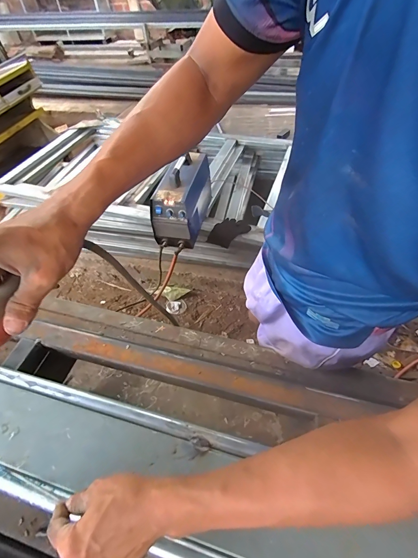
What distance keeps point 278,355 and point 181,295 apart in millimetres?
1061

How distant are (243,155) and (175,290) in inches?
37.17

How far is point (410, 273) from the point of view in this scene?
0.748 feet

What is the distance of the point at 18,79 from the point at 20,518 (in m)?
2.622

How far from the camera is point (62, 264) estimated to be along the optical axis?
10.45 inches

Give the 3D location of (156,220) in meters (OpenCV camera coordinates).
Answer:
(-0.206, -0.229, 1.158)

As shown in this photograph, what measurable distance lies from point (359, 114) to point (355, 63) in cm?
3.2

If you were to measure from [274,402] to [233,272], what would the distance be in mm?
1092

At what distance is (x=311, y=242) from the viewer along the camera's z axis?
341mm

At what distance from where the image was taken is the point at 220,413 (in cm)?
57.4

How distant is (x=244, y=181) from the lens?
1691 mm

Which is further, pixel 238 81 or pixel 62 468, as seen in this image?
pixel 62 468

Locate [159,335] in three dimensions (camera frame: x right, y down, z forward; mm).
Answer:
(-113, 131, 686)

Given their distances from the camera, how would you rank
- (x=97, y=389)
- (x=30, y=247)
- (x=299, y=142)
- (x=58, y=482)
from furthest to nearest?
(x=97, y=389), (x=58, y=482), (x=299, y=142), (x=30, y=247)

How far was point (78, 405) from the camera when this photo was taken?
0.434 metres

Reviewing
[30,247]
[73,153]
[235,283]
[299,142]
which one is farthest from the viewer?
[73,153]

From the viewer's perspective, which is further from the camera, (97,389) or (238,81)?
(97,389)

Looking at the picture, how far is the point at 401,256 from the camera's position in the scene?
9.04 inches

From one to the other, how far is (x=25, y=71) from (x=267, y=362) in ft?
8.852

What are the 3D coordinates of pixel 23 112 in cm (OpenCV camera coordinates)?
(-139.8, -125.1, 221.2)

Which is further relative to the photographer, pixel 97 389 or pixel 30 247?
pixel 97 389

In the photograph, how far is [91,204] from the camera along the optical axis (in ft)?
0.938

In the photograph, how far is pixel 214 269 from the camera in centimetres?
153.4
